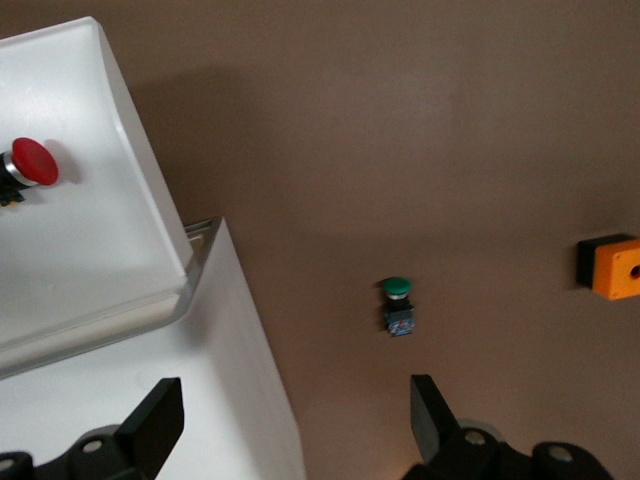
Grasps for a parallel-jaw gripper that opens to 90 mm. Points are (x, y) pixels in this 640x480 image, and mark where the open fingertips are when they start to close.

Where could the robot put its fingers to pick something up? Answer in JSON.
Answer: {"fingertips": [[376, 306], [415, 300]]}

